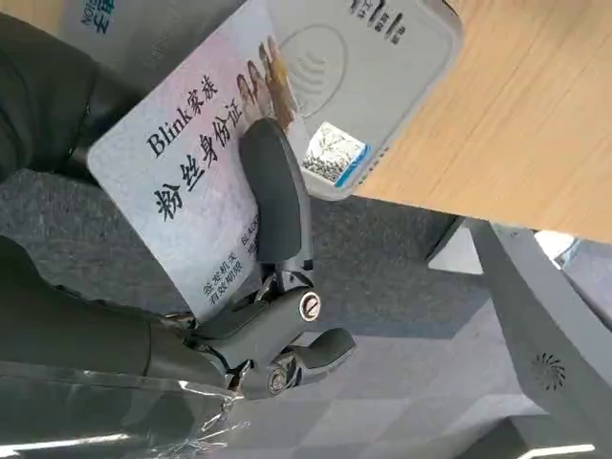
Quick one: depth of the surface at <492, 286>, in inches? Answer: about 49.2 inches
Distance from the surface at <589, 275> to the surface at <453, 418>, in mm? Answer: about 1172 millimeters
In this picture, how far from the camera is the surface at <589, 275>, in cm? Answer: about 185.2 centimeters
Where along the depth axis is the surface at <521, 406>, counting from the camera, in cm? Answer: about 263.1 centimeters
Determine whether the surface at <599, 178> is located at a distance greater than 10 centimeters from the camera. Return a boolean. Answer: true
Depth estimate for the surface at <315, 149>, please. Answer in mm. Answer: about 165 millimeters
